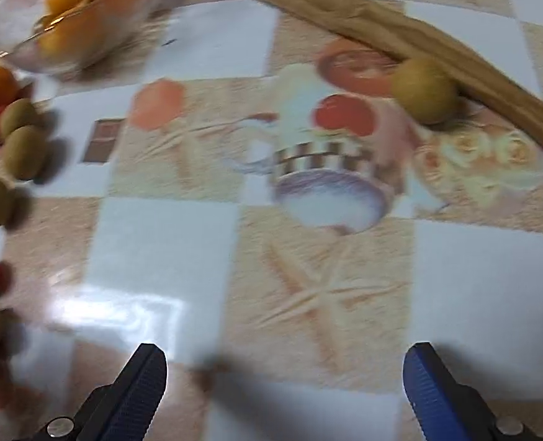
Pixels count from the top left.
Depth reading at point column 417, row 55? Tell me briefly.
Looks like 146mm.

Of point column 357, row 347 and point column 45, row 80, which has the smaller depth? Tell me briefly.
Should be point column 357, row 347.

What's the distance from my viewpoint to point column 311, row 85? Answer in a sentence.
I'd estimate 161mm.

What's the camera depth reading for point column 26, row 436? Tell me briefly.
Around 130mm.

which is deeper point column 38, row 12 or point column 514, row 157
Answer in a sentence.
The more distant is point column 38, row 12.

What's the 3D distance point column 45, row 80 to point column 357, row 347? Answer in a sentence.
My estimate is 236mm.

